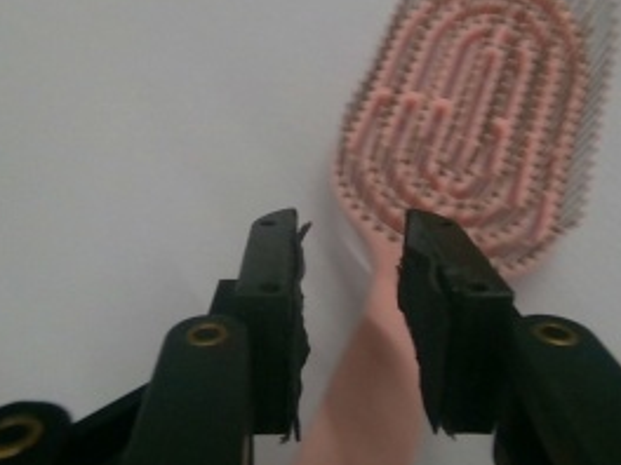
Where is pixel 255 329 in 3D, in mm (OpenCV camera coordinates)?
(-8, 14, 75)

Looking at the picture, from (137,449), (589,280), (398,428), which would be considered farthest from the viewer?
(589,280)

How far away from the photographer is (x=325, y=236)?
0.155 metres

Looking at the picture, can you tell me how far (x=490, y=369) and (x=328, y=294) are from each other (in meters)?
0.076

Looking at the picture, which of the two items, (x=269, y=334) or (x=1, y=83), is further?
(x=1, y=83)

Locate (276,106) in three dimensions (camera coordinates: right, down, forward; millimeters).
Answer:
(-12, -44, 176)

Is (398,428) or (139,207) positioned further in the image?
(139,207)

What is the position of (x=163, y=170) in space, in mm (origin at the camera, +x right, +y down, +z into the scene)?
(-47, -20, 164)

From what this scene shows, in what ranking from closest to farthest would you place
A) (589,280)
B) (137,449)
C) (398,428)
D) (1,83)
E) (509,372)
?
(137,449)
(509,372)
(398,428)
(589,280)
(1,83)

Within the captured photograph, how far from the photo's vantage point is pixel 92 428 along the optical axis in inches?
2.46

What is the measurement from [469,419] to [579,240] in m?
0.103

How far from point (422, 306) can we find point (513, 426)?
2.5 cm

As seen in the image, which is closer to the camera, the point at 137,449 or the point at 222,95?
the point at 137,449

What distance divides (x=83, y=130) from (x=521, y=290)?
0.485 ft

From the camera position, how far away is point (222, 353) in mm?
66

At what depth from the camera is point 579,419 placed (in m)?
0.054

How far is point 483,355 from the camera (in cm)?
7.4

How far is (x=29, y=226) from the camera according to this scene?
15.4 cm

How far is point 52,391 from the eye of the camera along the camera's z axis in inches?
5.30

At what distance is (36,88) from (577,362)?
0.604ft

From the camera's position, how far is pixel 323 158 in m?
0.167

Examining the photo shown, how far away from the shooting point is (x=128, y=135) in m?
0.169

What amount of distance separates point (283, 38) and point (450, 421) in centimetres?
15.4
